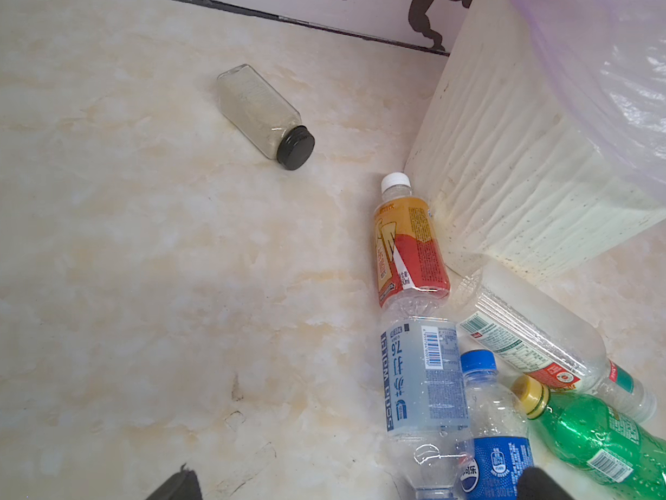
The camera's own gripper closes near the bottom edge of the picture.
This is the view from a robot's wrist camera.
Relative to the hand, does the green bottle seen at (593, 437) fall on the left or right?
right
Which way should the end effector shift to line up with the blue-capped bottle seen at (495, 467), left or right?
right
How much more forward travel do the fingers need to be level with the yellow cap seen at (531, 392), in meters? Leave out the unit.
0.172
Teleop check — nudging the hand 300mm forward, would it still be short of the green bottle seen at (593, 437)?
No.
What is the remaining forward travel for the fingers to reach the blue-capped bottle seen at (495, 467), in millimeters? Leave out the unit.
116
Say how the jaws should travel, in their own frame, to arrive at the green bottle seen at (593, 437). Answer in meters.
right by 0.192, down by 0.142, forward by 0.147
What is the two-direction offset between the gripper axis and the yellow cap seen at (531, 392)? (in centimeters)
right by 14.9, down by 12.0
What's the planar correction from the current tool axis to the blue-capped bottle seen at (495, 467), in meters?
right by 0.102, down by 0.136
